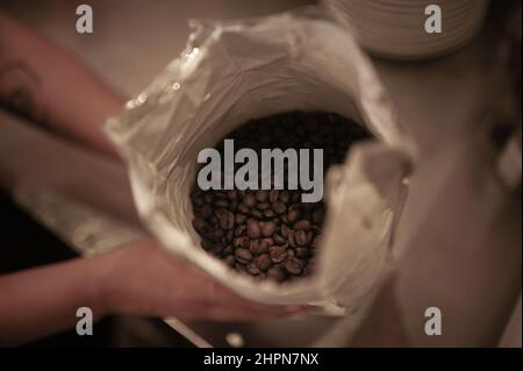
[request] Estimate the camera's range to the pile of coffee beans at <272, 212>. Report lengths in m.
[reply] 0.653 m
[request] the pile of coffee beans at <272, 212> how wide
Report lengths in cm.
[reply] 12.9 cm
